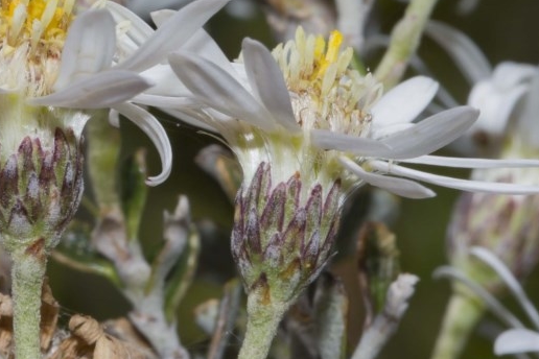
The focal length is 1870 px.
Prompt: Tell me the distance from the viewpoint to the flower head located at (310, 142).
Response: Approx. 0.094 m

